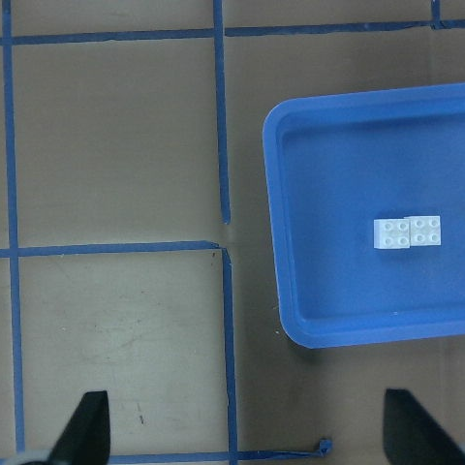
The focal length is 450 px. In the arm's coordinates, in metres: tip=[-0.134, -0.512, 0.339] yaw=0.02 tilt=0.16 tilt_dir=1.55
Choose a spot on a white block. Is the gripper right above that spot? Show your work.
White block: pixel (390, 232)
Going straight down, the gripper lands at: (226, 297)
Gap right in the picture ≈ 0.179 m
Gap up in the picture ≈ 0.069 m
Picture right, in the arm's axes = (cos(yaw), sin(yaw)) = (cos(0.02), sin(0.02)) = (1.000, 0.020)
Picture up, in the arm's axes = (-sin(yaw), cos(yaw)) = (-0.020, 1.000)
Move = gap right × picture right + gap up × picture up = 0.179 × (1.000, 0.020) + 0.069 × (-0.020, 1.000) = (0.178, 0.073) m
New position = tip + move = (-0.134, -0.512) + (0.178, 0.073) = (0.044, -0.439) m
Distance to move = √(0.178² + 0.073²) = 0.192 m
Lined up (within 0.02 m)? 0.192 ≥ 0.02, so no
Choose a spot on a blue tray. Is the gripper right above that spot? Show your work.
Blue tray: pixel (354, 159)
Going straight down, the gripper lands at: (226, 297)
Gap right in the picture ≈ 0.148 m
Gap up in the picture ≈ 0.153 m
Picture right, in the arm's axes = (cos(yaw), sin(yaw)) = (cos(0.02), sin(0.02)) = (1.000, 0.020)
Picture up, in the arm's axes = (-sin(yaw), cos(yaw)) = (-0.020, 1.000)
Move = gap right × picture right + gap up × picture up = 0.148 × (1.000, 0.020) + 0.153 × (-0.020, 1.000) = (0.145, 0.156) m
New position = tip + move = (-0.134, -0.512) + (0.145, 0.156) = (0.011, -0.356) m
Distance to move = √(0.145² + 0.156²) = 0.213 m
Lined up (within 0.02 m)? 0.213 ≥ 0.02, so no
